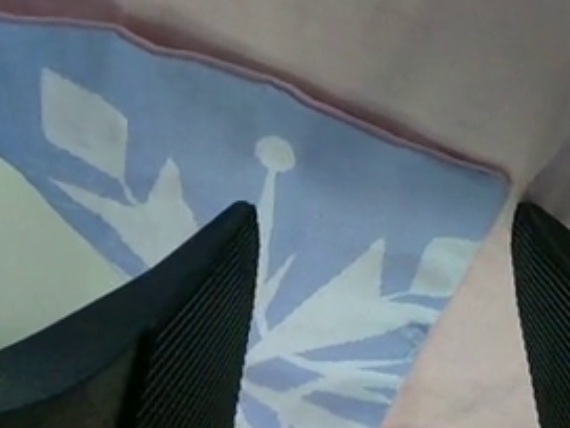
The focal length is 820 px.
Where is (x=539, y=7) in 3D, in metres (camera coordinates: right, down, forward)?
(0.034, -0.027, 0.103)

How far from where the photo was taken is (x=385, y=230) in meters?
0.15

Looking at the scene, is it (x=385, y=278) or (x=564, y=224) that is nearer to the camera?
(x=564, y=224)

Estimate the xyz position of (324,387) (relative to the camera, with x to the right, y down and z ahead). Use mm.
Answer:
(10, 41, 200)

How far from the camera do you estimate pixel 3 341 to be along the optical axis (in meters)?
0.30

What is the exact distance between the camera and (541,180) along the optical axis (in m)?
0.12

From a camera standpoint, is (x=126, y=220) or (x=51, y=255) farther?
(x=51, y=255)

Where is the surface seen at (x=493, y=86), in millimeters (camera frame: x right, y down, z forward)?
(30, -18, 116)

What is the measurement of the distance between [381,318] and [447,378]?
0.02 metres

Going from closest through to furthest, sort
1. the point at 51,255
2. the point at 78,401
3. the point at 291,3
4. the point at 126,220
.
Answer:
the point at 78,401
the point at 291,3
the point at 126,220
the point at 51,255

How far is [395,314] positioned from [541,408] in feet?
0.18

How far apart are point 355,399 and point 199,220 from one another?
0.196 ft

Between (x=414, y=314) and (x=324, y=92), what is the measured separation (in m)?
0.06

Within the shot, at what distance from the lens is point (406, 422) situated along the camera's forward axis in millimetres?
201

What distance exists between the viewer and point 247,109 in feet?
0.47

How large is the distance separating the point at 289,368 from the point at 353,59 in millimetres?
98

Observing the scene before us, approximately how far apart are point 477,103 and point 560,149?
1.4cm

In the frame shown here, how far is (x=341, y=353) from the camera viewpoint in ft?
0.62

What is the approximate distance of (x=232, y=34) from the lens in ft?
0.43

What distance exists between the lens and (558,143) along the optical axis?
4.65 inches

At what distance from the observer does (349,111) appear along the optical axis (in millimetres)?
134

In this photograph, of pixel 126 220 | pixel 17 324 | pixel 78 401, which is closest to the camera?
pixel 78 401
